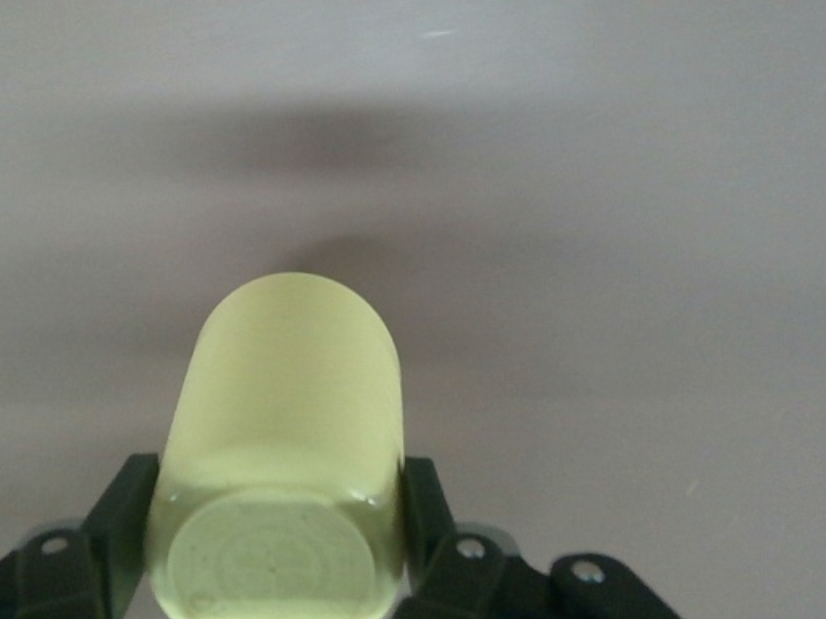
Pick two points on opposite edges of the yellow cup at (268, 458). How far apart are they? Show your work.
True size ≈ 5.5 cm
Edge pixels: (164, 458), (402, 458)
Apparent size = 402 − 164 = 238 px
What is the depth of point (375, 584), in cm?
13.0
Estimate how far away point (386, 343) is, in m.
0.19
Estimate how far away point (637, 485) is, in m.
0.31
